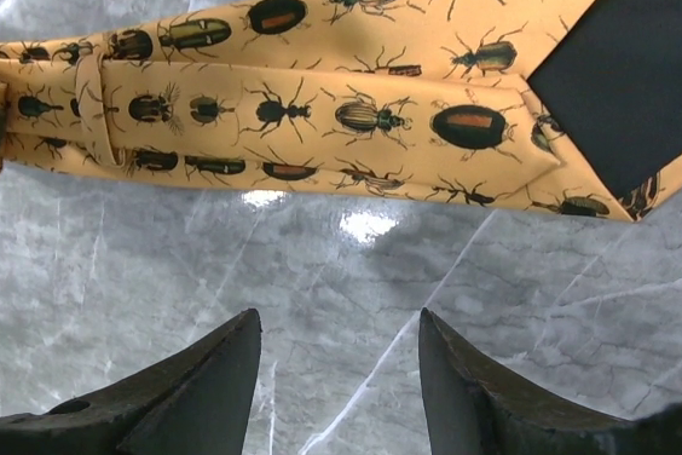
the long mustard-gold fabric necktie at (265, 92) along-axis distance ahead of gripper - 7.6 cm
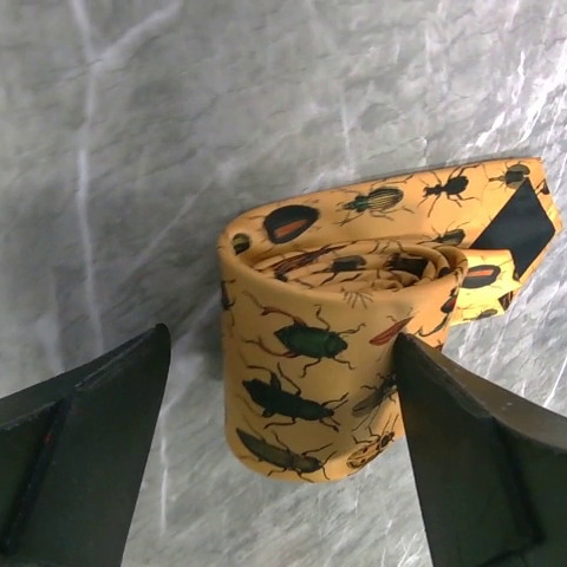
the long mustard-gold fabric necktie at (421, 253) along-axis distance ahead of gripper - 3.3 cm
